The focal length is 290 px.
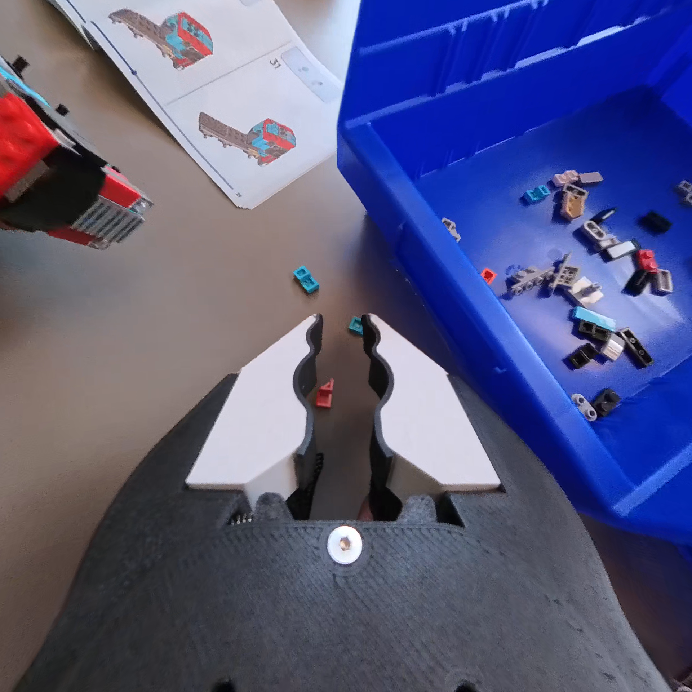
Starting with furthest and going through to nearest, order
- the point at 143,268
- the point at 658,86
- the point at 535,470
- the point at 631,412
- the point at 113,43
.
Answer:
the point at 658,86 > the point at 113,43 > the point at 143,268 > the point at 631,412 > the point at 535,470

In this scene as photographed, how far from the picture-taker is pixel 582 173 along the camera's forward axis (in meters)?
0.202

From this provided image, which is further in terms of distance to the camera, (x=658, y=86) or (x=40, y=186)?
(x=658, y=86)

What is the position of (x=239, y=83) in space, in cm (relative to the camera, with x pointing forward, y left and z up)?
(21.2, 7.8, 19.2)

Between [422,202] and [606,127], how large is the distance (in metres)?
0.210

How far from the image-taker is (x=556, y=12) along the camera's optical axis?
14.5cm

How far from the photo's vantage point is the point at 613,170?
0.209 metres

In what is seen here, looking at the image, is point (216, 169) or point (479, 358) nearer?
point (479, 358)

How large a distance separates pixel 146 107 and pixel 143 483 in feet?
0.870

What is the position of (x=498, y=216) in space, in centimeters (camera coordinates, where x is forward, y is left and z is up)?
(19.3, -10.2, 8.6)

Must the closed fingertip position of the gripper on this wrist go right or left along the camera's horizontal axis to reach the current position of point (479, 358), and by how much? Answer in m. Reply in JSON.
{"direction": "right", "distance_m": 0.060}

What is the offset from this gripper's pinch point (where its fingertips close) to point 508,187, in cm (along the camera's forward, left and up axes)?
(4.7, -11.3, 9.5)

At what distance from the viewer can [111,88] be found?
210 millimetres

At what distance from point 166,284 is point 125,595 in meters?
0.163

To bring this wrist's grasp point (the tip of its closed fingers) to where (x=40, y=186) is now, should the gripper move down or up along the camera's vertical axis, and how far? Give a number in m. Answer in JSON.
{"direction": "up", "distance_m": 0.036}

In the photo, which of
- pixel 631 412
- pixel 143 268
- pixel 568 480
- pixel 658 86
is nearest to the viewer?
pixel 568 480

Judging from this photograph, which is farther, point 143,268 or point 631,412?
point 143,268

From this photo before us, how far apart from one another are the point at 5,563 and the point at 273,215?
22.0cm

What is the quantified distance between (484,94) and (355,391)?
184 millimetres

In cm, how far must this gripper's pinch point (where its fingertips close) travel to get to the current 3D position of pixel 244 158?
14.0

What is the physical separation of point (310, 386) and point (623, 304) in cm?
20.2

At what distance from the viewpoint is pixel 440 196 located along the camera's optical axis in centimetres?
19.5

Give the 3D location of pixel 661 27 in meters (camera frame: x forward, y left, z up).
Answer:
(0.191, -0.208, 0.209)

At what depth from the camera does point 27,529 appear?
0.135 meters

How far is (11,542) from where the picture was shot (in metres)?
0.134

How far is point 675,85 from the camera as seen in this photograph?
222mm

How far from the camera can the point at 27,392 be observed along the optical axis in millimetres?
152
